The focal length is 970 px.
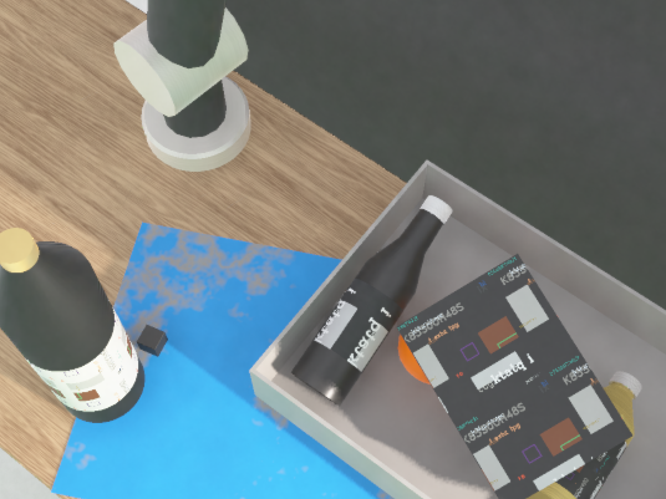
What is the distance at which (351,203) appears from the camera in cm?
110.3

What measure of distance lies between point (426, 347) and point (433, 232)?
0.14m

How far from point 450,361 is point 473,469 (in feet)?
0.44

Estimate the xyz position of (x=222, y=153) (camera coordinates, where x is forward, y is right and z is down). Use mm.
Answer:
(1101, -125, -109)

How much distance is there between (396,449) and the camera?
97.0 centimetres

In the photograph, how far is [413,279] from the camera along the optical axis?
0.97 meters

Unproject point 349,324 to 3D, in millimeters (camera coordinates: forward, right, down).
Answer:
(951, 16, 74)

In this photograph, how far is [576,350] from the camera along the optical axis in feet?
2.90

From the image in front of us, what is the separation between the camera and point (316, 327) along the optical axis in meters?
1.03

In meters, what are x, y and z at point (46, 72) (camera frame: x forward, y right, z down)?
(1.185, -0.347, -0.214)

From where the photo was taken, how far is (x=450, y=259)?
1.07 m

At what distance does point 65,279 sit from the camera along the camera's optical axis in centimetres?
76.9

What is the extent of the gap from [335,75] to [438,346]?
75.3cm

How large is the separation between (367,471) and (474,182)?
0.70m

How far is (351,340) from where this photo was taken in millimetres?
948

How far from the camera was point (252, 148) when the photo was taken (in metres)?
1.14
